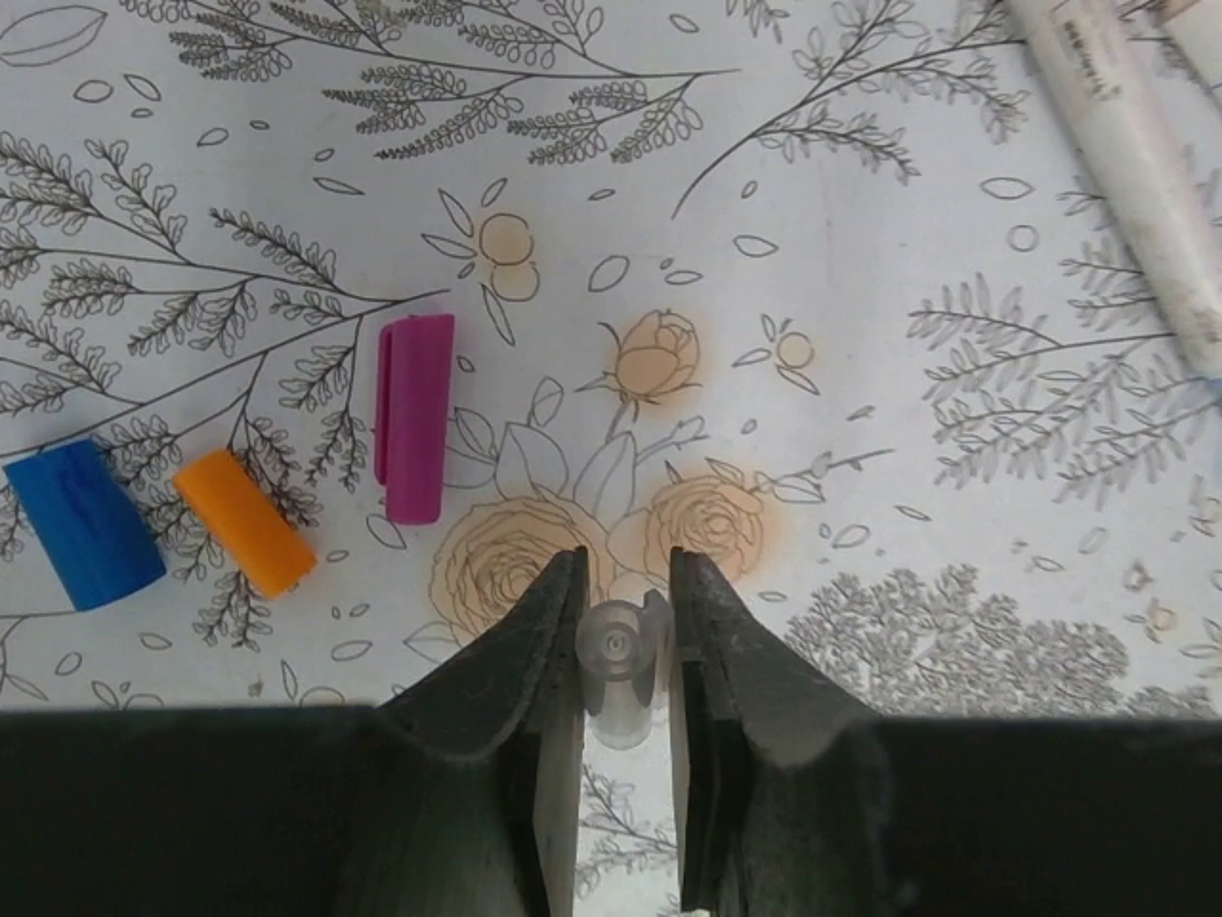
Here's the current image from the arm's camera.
Jaw opening for the orange cap near (251, 530) in mm? Answer in JSON.
=> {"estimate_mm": 12}
Could you estimate how far the thin white pen near (1095, 77) is from the camera in mm? Answer in JSON.
=> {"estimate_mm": 158}
Measure the blue cap near (88, 524) for me, longest side. In mm, please. Answer in JSON.
=> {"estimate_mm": 30}
So how far away from us is the blue cap near (88, 524) in this picture in mm? Answer in JSON.
=> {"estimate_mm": 153}
